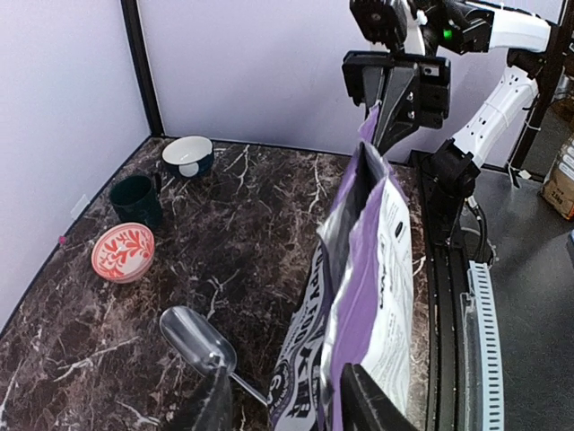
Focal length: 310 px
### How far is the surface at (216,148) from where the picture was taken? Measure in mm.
742 mm from the camera.

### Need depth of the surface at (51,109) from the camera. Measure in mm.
482 mm or so.

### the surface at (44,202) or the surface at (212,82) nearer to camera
The surface at (44,202) is closest.

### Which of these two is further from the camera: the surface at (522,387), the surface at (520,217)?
The surface at (520,217) lies farther out.

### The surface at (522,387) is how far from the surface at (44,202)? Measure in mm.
Close to 920 mm.

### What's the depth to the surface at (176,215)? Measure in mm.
I'd estimate 581 mm.

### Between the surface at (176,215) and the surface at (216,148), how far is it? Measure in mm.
I get 236 mm.

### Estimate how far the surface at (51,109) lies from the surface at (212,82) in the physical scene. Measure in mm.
Somewhere around 403 mm.

